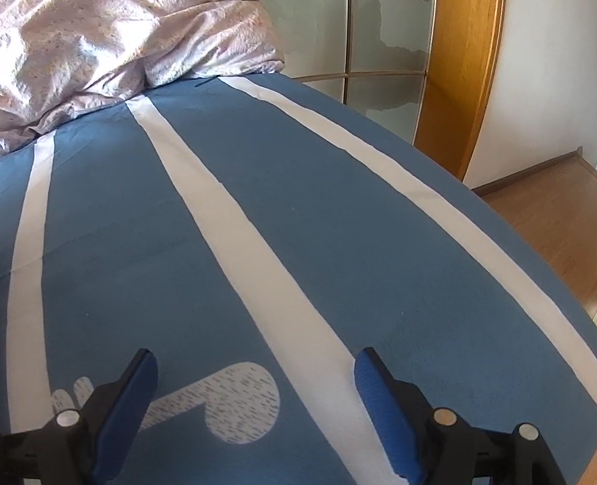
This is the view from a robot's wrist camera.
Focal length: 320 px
Prompt: the camera and the striped bedspread at pixel x=310, y=246 more than 20 in apart? Yes or no?
Response: No.

Prompt: distance from camera to pixel x=295, y=395 (inches)?
Response: Roughly 4.4 in from the viewpoint.

Prompt: Using depth, how far is pixel x=235, y=332 from pixel x=295, y=395 (inches)?
Response: 1.5 in

